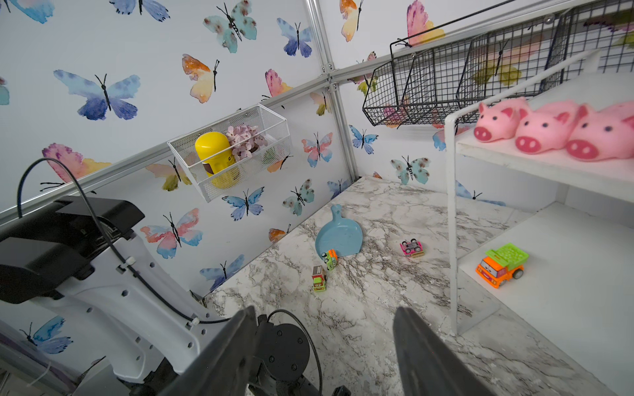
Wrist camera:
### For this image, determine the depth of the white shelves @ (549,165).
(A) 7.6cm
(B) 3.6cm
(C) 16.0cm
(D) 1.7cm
C

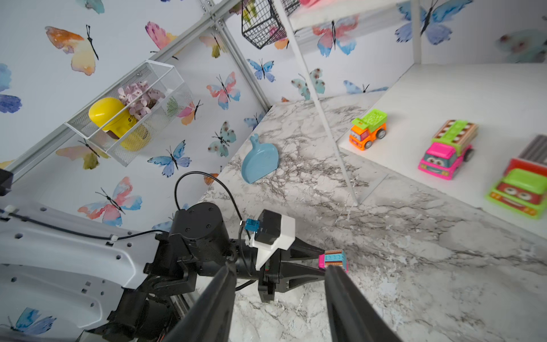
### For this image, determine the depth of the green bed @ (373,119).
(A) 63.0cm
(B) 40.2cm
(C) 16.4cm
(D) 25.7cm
D

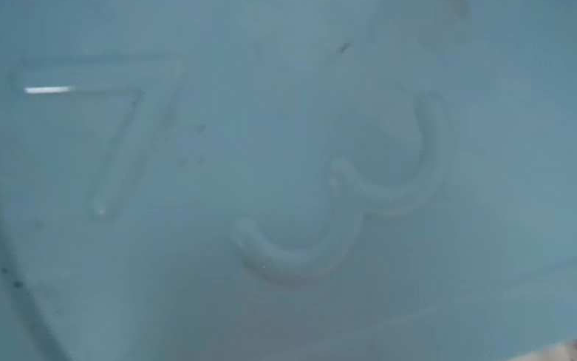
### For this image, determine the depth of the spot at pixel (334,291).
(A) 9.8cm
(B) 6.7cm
A

